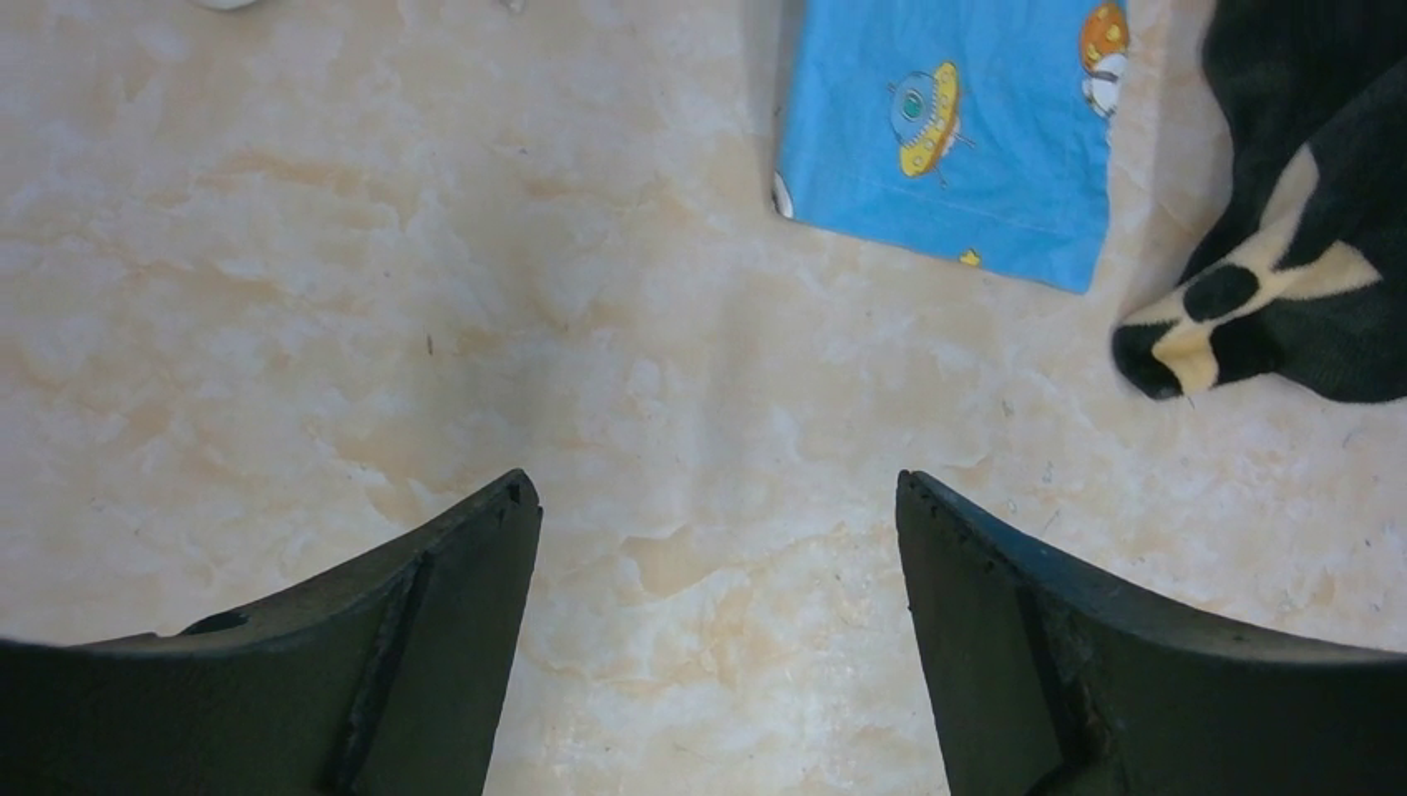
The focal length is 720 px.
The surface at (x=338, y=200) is 0.0 centimetres above the table.
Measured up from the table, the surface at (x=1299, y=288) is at 4.4 centimetres.
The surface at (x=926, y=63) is 1.5 centimetres above the table.
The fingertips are 16.3 centimetres off the table.
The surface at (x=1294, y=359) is 2.1 centimetres above the table.
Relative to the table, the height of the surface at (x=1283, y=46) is 3.7 centimetres.
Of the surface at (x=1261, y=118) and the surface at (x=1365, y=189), the surface at (x=1365, y=189) is higher.
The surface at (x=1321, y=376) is 2.8 centimetres above the table.
